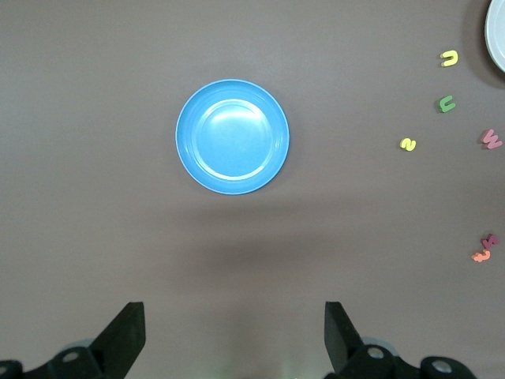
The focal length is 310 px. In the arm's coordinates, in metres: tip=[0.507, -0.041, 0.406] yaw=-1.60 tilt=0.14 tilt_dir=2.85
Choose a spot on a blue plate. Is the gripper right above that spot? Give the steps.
Blue plate: at (232, 130)
Spot straight below the gripper: (257, 178)
Error right in the image ≈ -0.042 m
Error up in the image ≈ 0.085 m
Image right, in the arm's axes = (cos(yaw), sin(yaw)) = (cos(-1.60), sin(-1.60)) = (-0.029, -1.000)
Image up, in the arm's axes = (-sin(yaw), cos(yaw)) = (1.000, -0.029)
Move = error right × image right + error up × image up = -0.042 × (-0.029, -1.000) + 0.085 × (1.000, -0.029) = (0.086, 0.040) m
Target = tip + move = (0.507, -0.041) + (0.086, 0.040) = (0.593, -0.001) m
Length of the move = √(0.086² + 0.040²) = 0.095 m
Lined up (within 0.02 m)? 0.095 ≥ 0.02, so no
